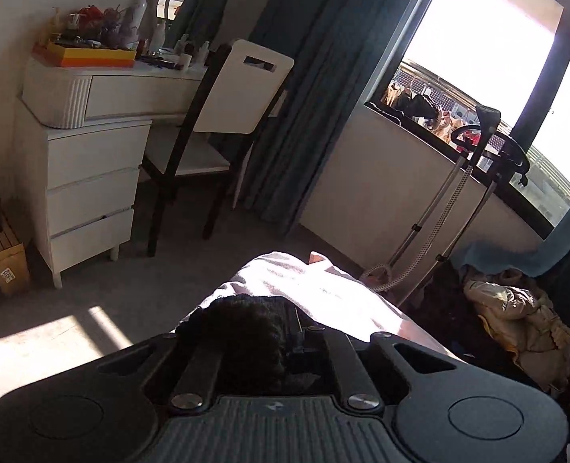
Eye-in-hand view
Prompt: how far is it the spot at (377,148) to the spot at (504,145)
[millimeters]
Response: 663 millimeters

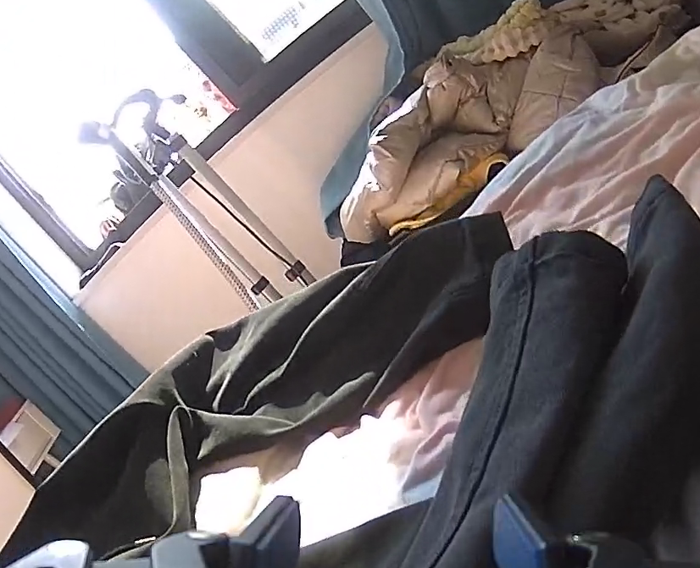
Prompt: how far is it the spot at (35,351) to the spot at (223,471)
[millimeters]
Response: 1597 millimeters

